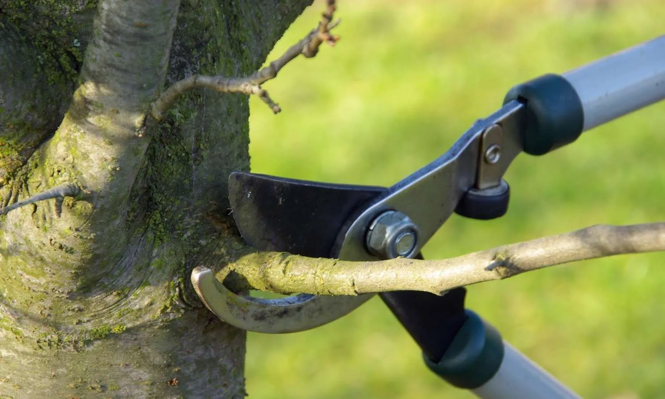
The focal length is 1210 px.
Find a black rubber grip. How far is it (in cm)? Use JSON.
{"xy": [549, 113], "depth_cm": 62.1}
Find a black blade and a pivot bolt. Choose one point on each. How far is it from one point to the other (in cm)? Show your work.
Black blade: pixel (294, 211), depth ≈ 55.2 cm
Pivot bolt: pixel (392, 235), depth ≈ 56.8 cm
Gap in the image plane ≈ 4.7 cm
Depth gap = 56.8 − 55.2 = 1.6 cm
Total distance = √(gap in the image plane² + depth gap²) = √(4.7² + 1.6²) = 5.0 cm
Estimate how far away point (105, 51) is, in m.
0.462
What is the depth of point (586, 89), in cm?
62.7
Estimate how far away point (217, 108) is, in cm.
51.6
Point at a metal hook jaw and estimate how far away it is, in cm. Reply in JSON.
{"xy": [271, 308], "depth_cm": 53.2}
